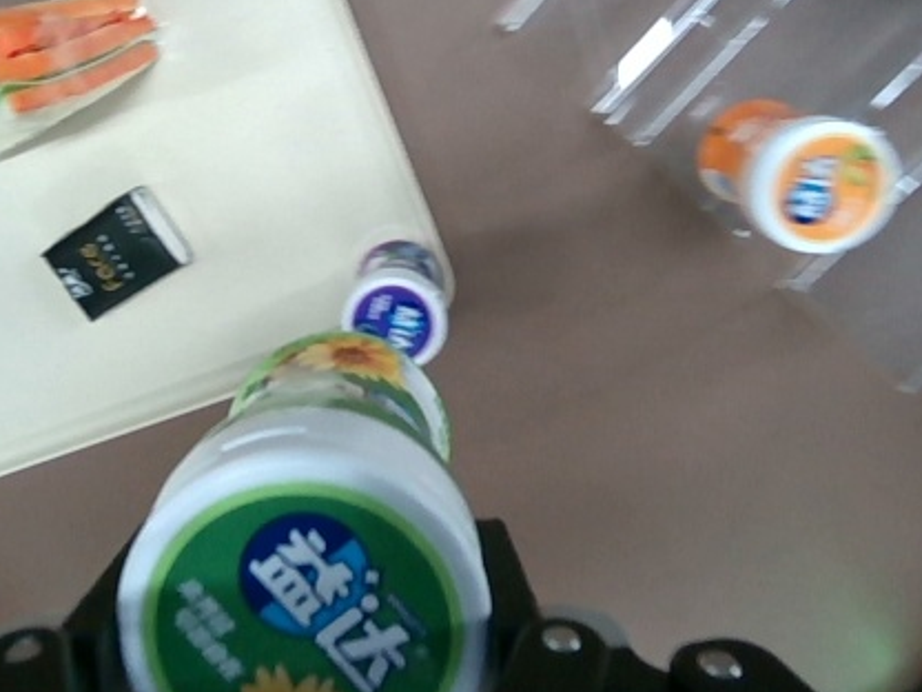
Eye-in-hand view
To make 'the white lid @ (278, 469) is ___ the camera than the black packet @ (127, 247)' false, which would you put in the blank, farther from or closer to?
Farther from
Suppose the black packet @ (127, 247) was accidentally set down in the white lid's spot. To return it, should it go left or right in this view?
Left
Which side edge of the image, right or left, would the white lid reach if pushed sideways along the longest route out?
Right
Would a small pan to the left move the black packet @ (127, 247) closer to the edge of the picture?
No
